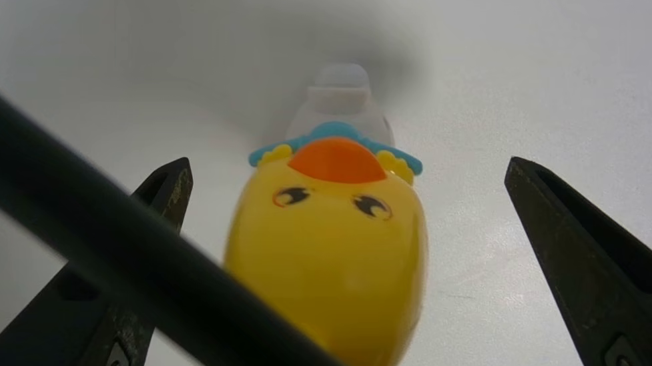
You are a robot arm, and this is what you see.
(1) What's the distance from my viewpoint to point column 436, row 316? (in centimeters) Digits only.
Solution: 20.7
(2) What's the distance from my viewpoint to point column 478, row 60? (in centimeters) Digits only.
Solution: 17.9
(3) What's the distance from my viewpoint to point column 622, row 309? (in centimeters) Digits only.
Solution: 7.7
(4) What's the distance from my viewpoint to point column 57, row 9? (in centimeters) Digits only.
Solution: 18.8
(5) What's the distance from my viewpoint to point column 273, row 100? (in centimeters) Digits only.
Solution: 19.0
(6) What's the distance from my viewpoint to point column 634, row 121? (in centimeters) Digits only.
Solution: 18.0
